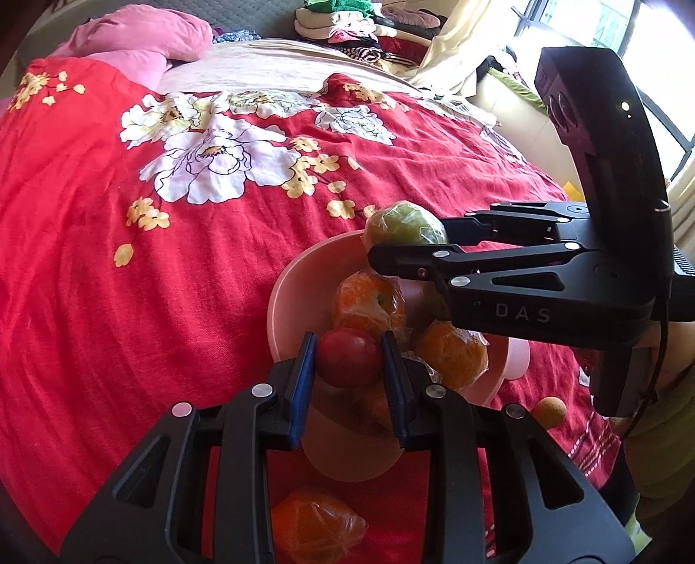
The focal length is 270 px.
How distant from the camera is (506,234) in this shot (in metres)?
0.14

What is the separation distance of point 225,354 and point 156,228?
0.331 ft

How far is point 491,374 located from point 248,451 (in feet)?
0.46

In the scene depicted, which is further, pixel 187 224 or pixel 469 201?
pixel 469 201

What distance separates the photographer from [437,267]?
0.11 m

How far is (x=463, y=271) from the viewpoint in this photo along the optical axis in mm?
103

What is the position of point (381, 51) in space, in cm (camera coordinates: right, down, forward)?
(20.2, -133.1, 115.2)

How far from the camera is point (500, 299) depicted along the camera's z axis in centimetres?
7.7

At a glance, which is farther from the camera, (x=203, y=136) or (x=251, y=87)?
(x=251, y=87)

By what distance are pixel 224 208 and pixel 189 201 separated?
1.19 inches

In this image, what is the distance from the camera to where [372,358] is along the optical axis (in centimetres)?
10.9

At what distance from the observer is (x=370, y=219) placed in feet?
0.49

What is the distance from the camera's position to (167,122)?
0.24 meters

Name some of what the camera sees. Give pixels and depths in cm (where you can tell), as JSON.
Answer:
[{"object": "pink bowl", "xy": [300, 282], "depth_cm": 14.5}, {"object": "small round tan fruit", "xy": [550, 412]}, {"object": "wrapped green fruit", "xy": [404, 226], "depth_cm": 14.1}, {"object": "red floral bedspread", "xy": [130, 282], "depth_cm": 12.0}, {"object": "red fruit", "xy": [348, 357], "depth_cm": 10.7}]

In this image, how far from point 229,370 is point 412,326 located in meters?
0.10

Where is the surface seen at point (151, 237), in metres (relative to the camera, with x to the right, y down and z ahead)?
(-0.127, -0.026, 0.139)

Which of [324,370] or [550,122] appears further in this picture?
[550,122]

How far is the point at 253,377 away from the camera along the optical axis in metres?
0.12
